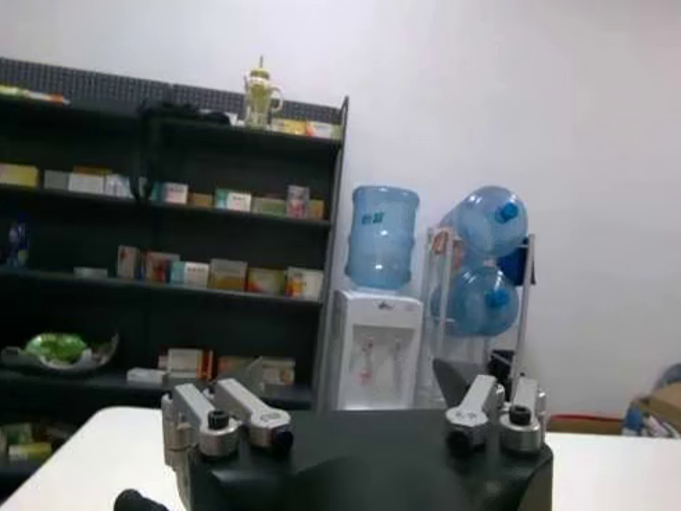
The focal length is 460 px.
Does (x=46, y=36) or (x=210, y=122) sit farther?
(x=46, y=36)

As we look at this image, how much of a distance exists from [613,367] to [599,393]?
149mm

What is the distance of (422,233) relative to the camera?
2129 millimetres

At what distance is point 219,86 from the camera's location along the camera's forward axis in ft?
6.520

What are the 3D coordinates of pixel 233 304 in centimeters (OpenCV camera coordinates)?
(-46.6, 21.4, 197.6)

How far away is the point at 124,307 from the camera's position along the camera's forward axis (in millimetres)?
1909

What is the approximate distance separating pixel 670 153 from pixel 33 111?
2878 millimetres

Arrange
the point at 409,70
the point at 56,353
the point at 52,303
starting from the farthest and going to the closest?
1. the point at 409,70
2. the point at 52,303
3. the point at 56,353

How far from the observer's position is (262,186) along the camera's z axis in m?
1.989

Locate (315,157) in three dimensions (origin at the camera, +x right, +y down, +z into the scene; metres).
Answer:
(-0.106, -0.410, 1.919)

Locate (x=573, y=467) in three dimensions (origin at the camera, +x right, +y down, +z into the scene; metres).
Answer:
(0.320, 0.290, 0.622)

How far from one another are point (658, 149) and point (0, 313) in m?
3.109

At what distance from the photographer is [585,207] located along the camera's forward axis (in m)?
2.235

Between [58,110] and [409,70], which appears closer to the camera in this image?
[58,110]

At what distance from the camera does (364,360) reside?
1.715m

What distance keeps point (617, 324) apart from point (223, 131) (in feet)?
6.807

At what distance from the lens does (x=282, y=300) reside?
1.786 meters

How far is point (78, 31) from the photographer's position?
1.899m

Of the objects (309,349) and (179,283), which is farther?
(309,349)

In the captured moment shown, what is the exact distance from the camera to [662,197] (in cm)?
228.9

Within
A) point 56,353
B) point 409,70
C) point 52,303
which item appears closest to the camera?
point 56,353

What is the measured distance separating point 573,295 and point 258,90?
5.722 ft

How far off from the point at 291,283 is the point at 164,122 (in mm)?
778
